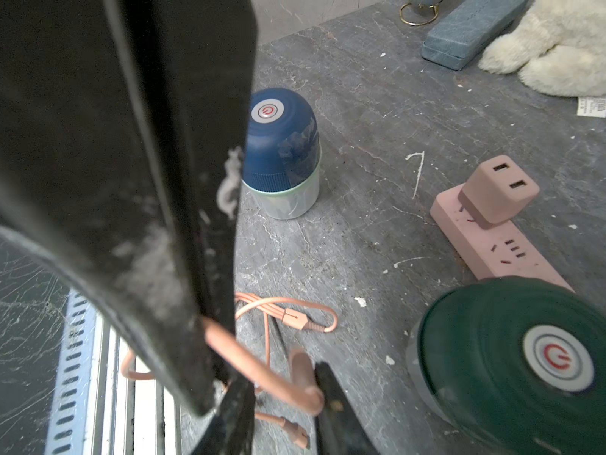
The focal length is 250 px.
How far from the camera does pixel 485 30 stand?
0.360 meters

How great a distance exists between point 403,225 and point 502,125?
182 mm

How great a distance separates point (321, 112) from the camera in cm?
37.9

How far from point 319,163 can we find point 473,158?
193 millimetres

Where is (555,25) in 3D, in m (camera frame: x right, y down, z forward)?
(0.273, -0.204, 0.296)

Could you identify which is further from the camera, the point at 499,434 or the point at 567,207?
the point at 567,207

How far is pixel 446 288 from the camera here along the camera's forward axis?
0.250 m

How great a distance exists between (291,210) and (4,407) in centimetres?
34.7

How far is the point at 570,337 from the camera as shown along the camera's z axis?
127mm

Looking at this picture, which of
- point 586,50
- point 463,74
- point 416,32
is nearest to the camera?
point 586,50

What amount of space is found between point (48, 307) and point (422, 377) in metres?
0.392

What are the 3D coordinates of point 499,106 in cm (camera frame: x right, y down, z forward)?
(24.9, -14.4, 34.3)

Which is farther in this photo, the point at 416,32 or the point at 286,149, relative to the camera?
the point at 416,32

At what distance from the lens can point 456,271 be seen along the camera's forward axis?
0.842 ft

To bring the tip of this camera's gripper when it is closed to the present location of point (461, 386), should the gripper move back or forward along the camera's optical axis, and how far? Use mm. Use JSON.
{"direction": "forward", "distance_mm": 33}

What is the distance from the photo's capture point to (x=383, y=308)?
0.812 feet

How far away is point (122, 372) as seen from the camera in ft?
0.780

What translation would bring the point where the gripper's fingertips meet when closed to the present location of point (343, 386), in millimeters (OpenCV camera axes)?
(18, -5, -16)

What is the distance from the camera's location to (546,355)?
0.125m

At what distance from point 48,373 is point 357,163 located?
40.6cm

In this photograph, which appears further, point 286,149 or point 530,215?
point 530,215

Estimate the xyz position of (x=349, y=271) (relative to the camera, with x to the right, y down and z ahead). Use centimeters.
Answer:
(4.7, 4.2, 26.7)

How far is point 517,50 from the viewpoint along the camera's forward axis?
332mm

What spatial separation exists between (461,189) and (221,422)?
262 millimetres

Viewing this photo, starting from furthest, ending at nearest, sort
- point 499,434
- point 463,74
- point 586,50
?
point 463,74
point 586,50
point 499,434

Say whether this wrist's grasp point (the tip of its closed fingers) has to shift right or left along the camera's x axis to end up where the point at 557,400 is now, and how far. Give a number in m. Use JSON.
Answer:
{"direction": "right", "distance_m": 0.115}

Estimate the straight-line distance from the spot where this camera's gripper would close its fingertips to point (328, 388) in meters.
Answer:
0.022
